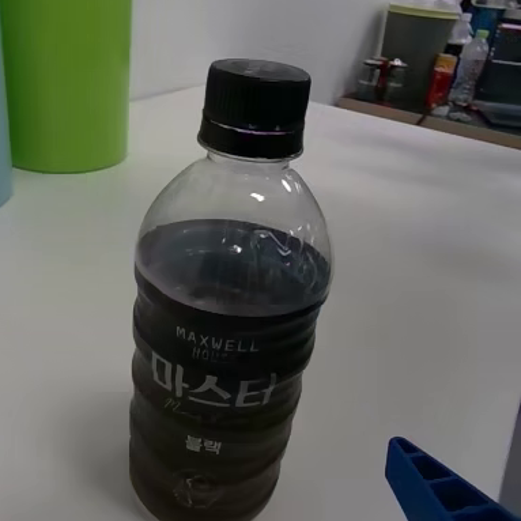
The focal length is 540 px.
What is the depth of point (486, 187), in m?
0.63
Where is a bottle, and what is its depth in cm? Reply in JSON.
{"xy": [234, 275], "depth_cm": 16.0}
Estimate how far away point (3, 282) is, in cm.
38.7
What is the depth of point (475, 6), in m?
2.06
